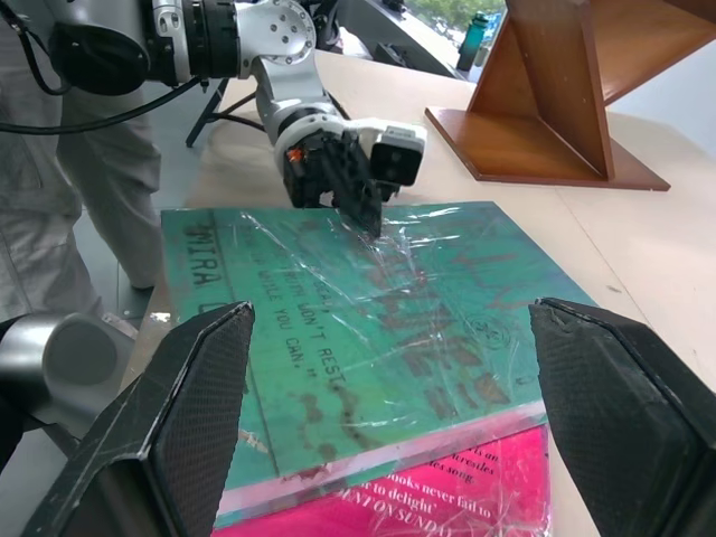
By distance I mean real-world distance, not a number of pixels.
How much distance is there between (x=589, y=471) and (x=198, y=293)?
0.188 m

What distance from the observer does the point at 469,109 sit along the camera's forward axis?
608 millimetres

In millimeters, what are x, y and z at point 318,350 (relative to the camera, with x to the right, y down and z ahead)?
(-16, 39, 207)

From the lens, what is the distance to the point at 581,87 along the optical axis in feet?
1.526

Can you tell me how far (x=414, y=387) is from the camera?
20.5cm

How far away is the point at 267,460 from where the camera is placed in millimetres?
167

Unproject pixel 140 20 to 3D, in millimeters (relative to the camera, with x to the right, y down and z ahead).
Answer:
(-138, -161, 284)

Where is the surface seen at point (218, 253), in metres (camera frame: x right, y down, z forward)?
(-0.074, -0.008, 0.244)

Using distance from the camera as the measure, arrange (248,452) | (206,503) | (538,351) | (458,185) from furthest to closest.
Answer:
(458,185) > (248,452) > (538,351) > (206,503)

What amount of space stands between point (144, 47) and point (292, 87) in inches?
4.06

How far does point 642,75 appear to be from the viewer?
0.505m

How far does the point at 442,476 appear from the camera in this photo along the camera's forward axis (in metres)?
0.189

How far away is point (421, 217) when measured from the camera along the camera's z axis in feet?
1.030

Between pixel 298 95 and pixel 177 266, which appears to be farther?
pixel 298 95

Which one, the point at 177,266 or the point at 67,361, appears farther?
the point at 67,361

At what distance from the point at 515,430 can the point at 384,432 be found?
70 mm

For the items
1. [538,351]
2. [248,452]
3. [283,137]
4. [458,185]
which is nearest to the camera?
[538,351]

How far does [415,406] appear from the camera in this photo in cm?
19.8

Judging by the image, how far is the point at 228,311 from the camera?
0.090m

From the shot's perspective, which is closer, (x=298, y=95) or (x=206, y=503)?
(x=206, y=503)

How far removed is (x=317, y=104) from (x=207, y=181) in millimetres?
107

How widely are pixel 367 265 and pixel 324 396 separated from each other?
0.094m

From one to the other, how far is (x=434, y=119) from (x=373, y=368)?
442 mm
